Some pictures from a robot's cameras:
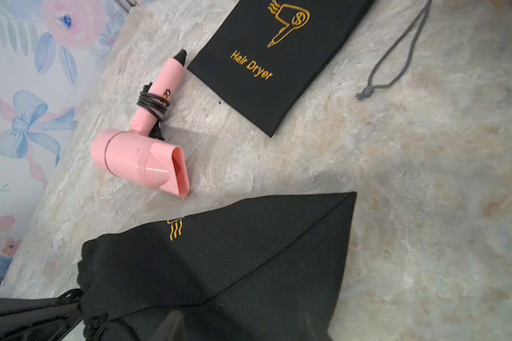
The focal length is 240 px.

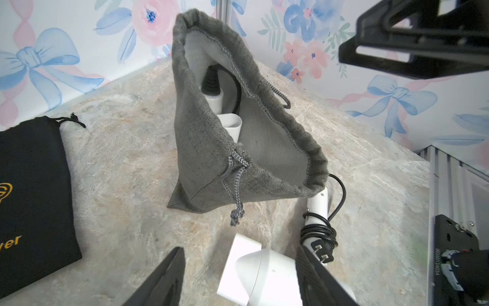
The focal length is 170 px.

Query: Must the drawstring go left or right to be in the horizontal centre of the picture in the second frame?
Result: right
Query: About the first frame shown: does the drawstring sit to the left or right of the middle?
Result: right
